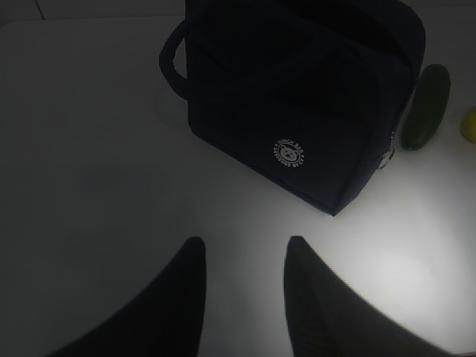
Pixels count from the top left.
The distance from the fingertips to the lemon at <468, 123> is 43.4 cm.
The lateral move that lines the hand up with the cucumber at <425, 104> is 21.8 cm to the right.
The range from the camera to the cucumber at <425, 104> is 43.7 cm.
